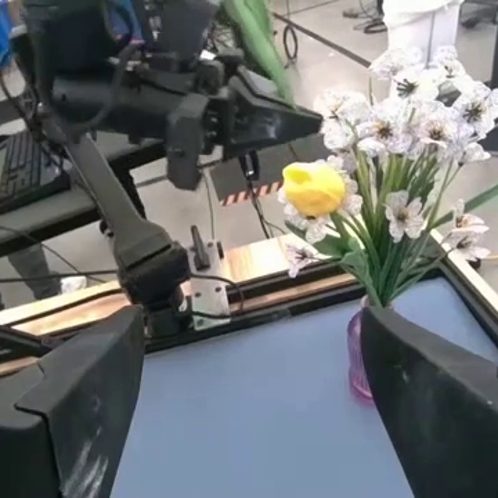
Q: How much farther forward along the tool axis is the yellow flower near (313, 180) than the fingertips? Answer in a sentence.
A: The remaining forward travel before the fingers are even with the yellow flower near (313, 180) is 17.7 cm.
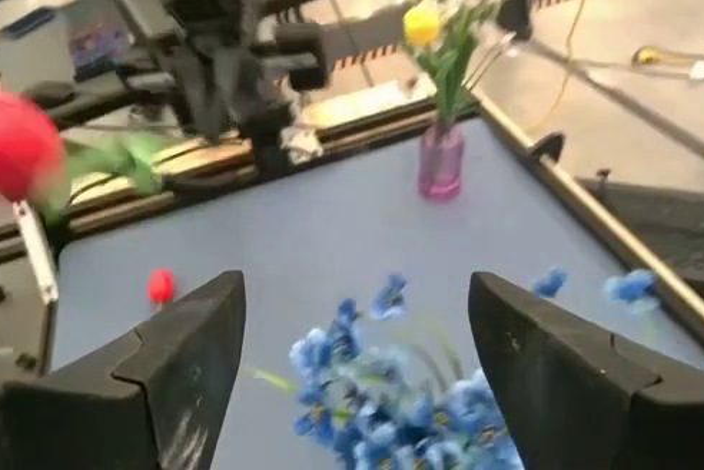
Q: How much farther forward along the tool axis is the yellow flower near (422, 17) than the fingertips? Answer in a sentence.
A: The remaining forward travel before the fingers are even with the yellow flower near (422, 17) is 39.8 cm.
